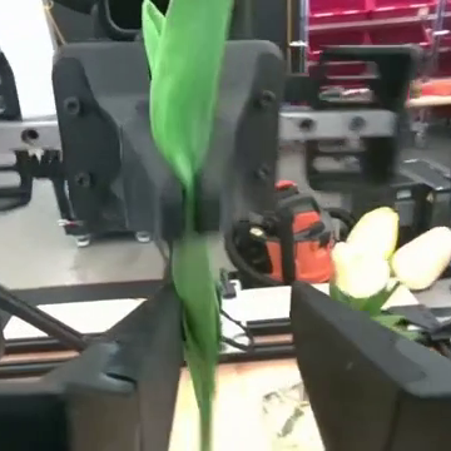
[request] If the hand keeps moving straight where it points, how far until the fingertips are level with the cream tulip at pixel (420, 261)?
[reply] The cream tulip at pixel (420, 261): 15.7 cm.
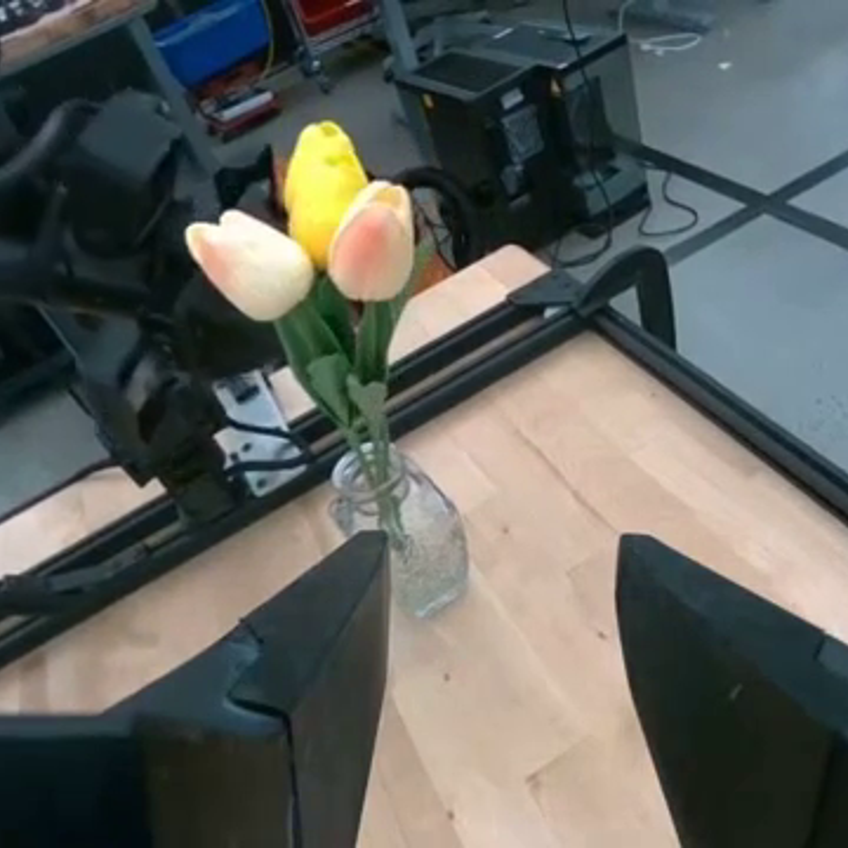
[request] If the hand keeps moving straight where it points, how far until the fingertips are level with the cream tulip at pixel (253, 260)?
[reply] The cream tulip at pixel (253, 260): 19.5 cm.
